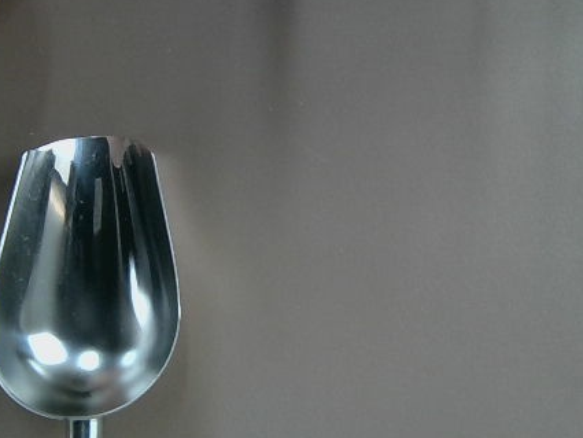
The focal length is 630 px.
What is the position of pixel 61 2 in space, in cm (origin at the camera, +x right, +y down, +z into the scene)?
(-12.9, -12.2, 35.6)

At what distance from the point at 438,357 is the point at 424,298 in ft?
0.113

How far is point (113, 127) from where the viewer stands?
0.356 m

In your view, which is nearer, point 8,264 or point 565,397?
point 8,264

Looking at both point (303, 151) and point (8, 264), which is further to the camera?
point (303, 151)

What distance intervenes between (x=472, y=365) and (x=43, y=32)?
12.08 inches

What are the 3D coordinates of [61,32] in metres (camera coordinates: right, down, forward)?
(-0.129, -0.105, 0.356)

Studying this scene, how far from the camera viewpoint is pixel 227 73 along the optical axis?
0.358 m

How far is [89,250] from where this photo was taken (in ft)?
1.097

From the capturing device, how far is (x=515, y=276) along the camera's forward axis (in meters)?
0.361

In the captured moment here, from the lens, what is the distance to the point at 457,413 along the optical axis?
1.181 feet

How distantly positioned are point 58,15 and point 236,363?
21.9cm

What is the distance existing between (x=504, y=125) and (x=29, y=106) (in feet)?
0.880

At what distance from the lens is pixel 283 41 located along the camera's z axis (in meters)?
0.359

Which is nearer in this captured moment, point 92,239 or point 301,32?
point 92,239

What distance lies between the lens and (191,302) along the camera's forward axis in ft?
1.172

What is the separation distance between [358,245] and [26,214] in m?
0.179

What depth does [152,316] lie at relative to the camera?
0.329 metres

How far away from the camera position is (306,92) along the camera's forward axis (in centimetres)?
35.9

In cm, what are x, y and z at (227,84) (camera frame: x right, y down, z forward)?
(-3.6, -7.6, 35.8)

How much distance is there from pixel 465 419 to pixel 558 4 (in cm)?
24.3
